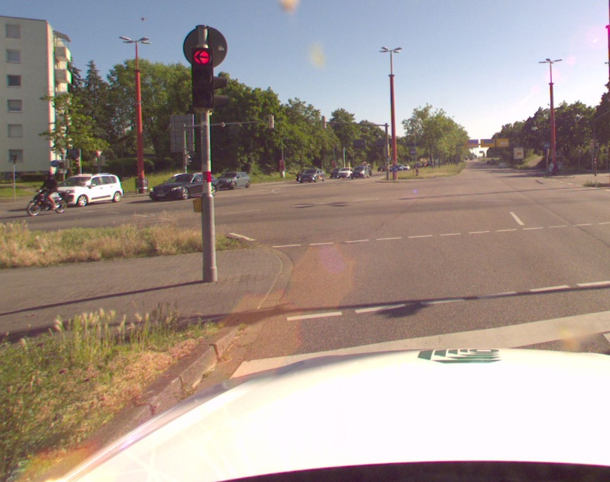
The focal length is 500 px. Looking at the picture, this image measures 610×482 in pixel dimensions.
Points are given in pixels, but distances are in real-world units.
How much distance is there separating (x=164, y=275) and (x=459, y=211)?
9.71 meters

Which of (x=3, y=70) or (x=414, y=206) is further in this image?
(x=3, y=70)

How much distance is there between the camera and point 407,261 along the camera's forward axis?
25.9ft

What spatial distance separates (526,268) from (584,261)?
1107 mm

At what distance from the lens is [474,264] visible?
7.31 metres

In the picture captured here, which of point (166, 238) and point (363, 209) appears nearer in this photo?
point (166, 238)

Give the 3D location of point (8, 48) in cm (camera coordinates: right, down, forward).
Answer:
(-3162, -2173, 6476)

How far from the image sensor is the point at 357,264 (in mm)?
8054

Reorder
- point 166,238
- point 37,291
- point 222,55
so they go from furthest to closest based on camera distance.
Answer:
point 166,238
point 37,291
point 222,55

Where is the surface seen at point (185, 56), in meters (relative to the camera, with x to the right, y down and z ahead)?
(-1.59, -2.54, 7.38)

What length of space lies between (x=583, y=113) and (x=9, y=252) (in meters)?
69.7

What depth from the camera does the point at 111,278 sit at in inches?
337

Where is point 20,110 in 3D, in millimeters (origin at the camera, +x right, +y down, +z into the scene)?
(-30436, -15070, 65839)

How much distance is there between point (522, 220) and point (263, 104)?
2325 inches

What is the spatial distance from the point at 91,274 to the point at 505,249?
21.7 feet

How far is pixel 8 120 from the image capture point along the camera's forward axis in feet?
216

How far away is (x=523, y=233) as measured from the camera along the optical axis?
10.2 metres

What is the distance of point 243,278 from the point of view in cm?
781

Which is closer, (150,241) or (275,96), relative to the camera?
(150,241)

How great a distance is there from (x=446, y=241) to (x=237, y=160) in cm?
6015

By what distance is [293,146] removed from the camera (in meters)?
77.9

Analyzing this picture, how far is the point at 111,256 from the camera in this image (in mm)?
10632

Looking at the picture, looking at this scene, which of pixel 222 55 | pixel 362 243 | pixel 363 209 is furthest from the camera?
pixel 363 209
